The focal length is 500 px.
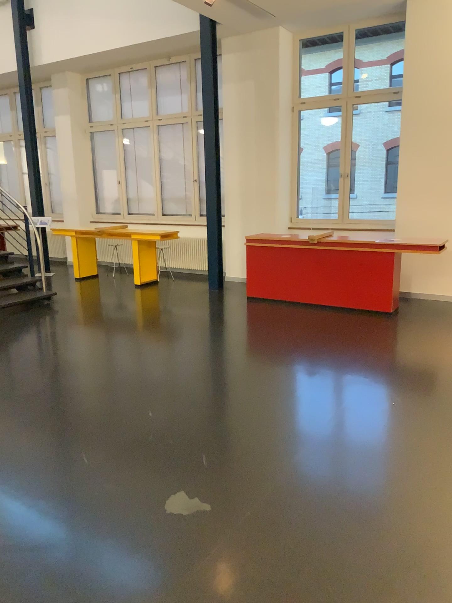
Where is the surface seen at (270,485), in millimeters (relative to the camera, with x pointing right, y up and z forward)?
(243, -1013, 2666)

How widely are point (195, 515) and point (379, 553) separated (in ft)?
2.80

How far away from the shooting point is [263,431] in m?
3.27

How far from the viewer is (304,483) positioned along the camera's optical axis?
2.68 meters

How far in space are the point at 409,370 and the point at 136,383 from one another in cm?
228

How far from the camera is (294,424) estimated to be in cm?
335

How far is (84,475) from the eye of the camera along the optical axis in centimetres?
278

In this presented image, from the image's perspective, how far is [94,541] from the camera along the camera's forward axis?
7.40 feet

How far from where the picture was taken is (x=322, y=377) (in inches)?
163

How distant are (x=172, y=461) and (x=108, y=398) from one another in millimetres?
1077

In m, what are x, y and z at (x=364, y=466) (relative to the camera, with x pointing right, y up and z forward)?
(0.78, -0.96, 2.81)

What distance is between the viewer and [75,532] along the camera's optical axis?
232cm

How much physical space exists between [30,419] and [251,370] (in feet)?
6.01

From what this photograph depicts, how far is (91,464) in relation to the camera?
2.89 m

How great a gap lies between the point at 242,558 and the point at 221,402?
1.62 meters

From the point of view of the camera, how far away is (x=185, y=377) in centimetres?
423

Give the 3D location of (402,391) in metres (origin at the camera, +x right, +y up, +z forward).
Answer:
(1.35, -0.73, 3.80)
